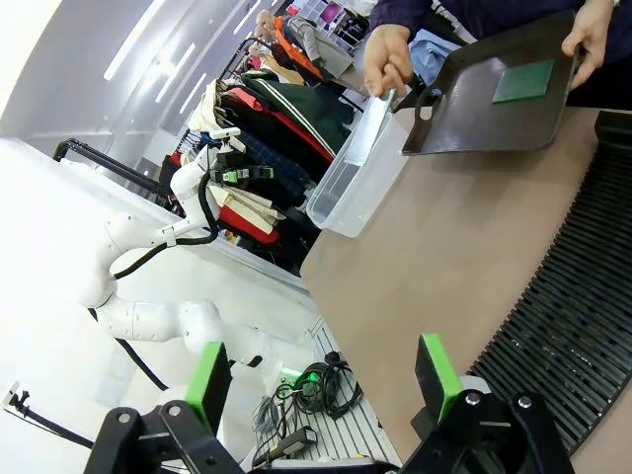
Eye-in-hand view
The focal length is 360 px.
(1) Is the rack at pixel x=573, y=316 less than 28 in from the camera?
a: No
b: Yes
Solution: b
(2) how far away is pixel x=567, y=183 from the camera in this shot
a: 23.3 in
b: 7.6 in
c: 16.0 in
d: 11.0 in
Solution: c
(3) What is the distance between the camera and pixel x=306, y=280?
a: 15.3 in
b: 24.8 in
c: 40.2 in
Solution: c
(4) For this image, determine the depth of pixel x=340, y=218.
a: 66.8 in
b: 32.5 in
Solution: b
